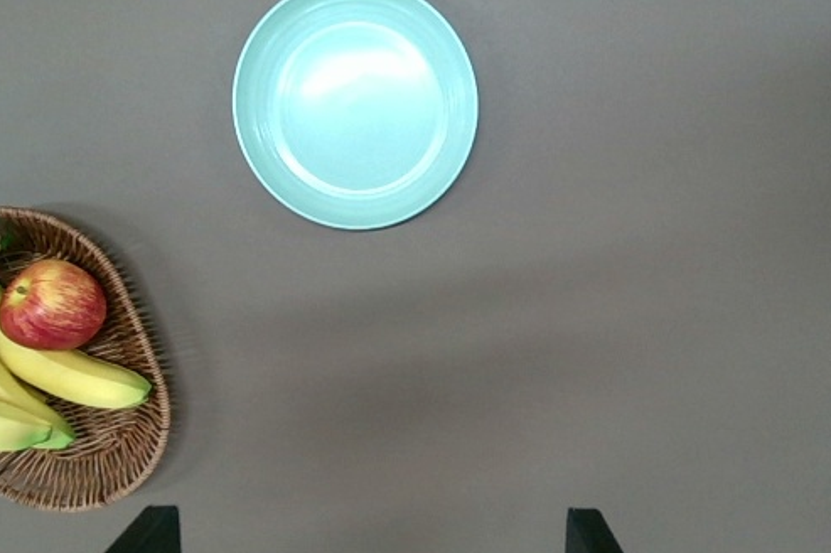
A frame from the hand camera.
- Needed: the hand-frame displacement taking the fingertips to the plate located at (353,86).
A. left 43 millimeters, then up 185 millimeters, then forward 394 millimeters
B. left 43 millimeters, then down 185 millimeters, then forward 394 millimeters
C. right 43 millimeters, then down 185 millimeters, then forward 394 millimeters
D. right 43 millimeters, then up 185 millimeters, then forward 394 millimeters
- A. left 43 millimeters, then up 185 millimeters, then forward 394 millimeters
